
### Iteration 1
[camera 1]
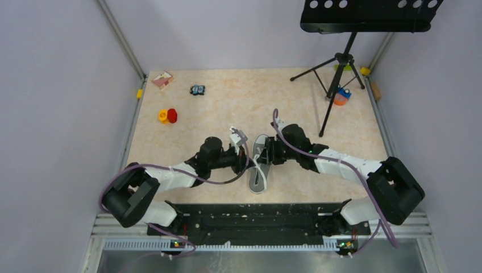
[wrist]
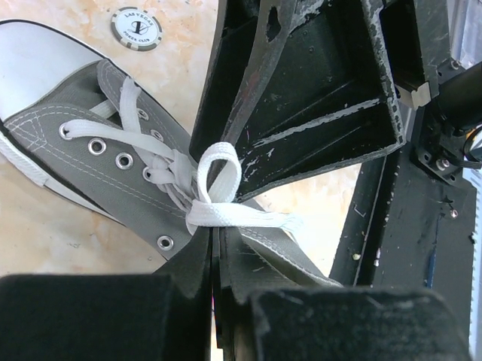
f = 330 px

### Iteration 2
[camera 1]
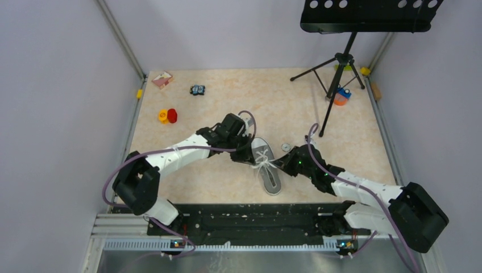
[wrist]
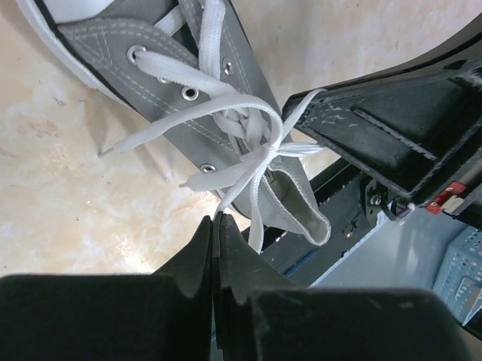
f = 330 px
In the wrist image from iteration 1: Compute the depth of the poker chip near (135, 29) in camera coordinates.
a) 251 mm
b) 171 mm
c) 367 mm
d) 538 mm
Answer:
a
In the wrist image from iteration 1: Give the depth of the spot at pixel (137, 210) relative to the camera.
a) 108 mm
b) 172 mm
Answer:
b
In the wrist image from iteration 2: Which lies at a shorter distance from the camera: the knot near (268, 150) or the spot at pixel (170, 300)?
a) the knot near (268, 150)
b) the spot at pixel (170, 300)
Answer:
b
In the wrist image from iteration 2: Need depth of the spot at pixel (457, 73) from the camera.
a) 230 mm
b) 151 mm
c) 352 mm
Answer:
b
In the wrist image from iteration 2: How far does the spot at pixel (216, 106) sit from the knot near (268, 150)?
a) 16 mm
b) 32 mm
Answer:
b
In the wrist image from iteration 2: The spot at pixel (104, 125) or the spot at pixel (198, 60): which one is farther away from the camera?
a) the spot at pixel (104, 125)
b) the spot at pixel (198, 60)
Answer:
a
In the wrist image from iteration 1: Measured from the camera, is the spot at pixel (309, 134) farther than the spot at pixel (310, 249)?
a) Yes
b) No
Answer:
b
